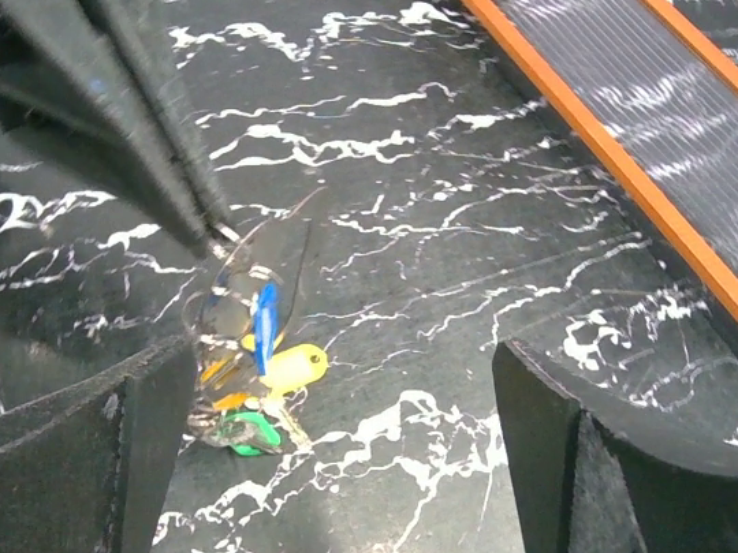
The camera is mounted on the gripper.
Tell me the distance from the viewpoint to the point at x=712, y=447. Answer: 7.8 centimeters
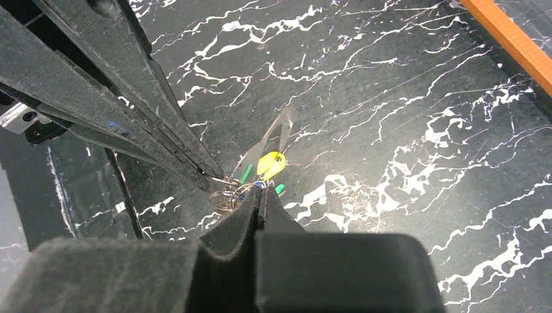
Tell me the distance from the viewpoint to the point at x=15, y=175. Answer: 32.8 centimeters
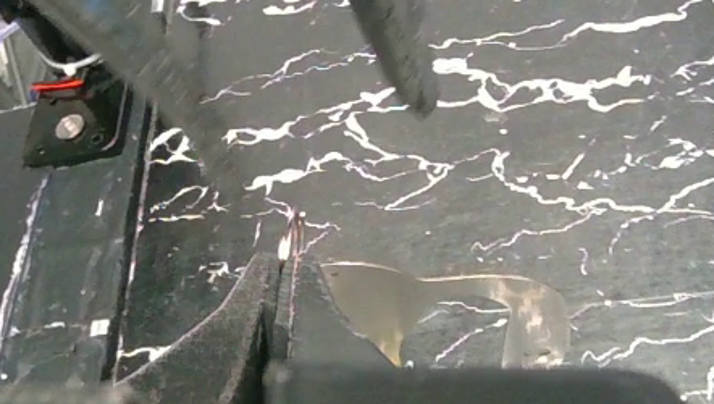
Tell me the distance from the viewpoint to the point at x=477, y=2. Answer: 42.7 centimeters
